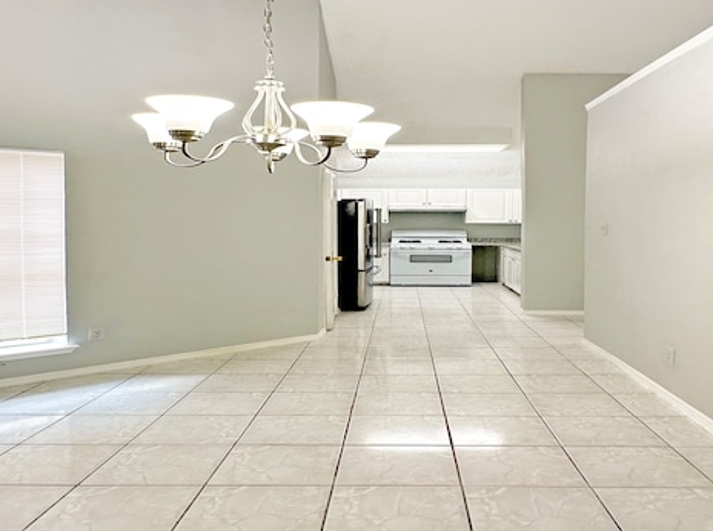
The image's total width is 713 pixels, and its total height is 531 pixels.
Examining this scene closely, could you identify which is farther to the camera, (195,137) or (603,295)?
(603,295)

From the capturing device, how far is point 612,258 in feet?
13.9

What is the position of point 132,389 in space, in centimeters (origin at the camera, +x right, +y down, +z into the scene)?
(-143, 80, 378)

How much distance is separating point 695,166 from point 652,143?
577 mm

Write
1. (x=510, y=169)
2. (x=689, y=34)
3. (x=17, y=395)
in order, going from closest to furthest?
(x=17, y=395), (x=689, y=34), (x=510, y=169)

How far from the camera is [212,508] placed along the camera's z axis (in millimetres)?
2183

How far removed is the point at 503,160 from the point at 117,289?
20.7ft

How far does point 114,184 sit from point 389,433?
2644 mm

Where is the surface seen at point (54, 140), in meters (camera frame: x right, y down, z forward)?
(-1.98, -0.83, 3.88)

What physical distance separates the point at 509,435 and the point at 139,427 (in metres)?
1.92

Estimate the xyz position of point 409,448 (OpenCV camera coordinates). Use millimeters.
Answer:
(255, 869, 2704)

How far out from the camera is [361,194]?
1018 cm

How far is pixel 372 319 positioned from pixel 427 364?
2117mm

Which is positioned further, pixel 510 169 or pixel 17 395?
pixel 510 169

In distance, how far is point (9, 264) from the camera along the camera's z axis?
3.78 metres

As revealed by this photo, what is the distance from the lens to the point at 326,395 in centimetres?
359

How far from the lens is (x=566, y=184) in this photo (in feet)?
20.7

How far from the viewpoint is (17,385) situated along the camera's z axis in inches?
152

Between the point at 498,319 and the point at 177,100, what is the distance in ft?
16.1

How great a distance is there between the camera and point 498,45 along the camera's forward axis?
228 inches

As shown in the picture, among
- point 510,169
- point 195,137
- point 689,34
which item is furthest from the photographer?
point 510,169

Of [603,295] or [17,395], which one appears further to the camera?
[603,295]

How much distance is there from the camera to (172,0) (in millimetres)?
4271
